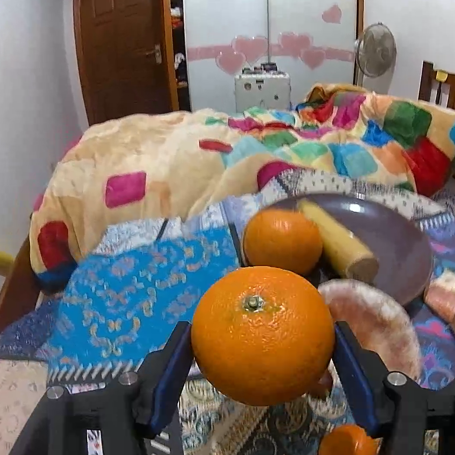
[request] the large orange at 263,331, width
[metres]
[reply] 0.057 metres
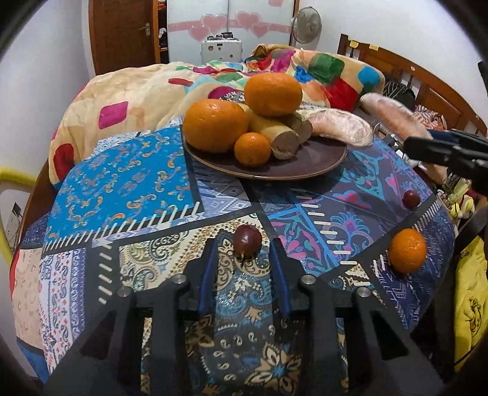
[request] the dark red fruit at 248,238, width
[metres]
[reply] 0.019 metres
